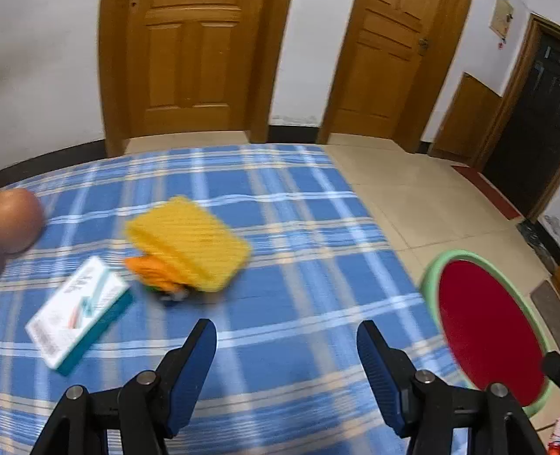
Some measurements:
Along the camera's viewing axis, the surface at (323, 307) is 20.3cm out.
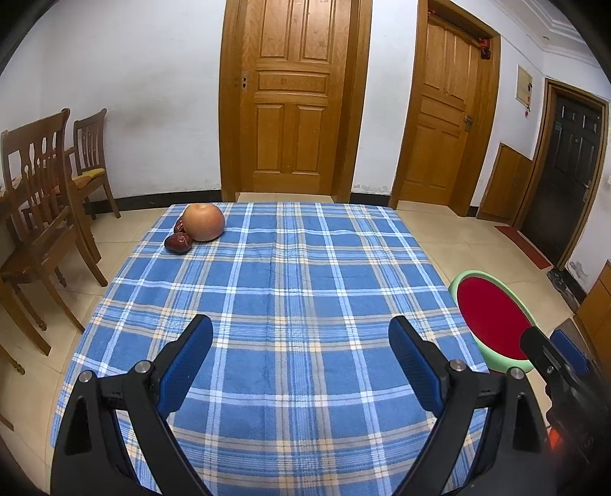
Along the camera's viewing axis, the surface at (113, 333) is 21.7cm out.
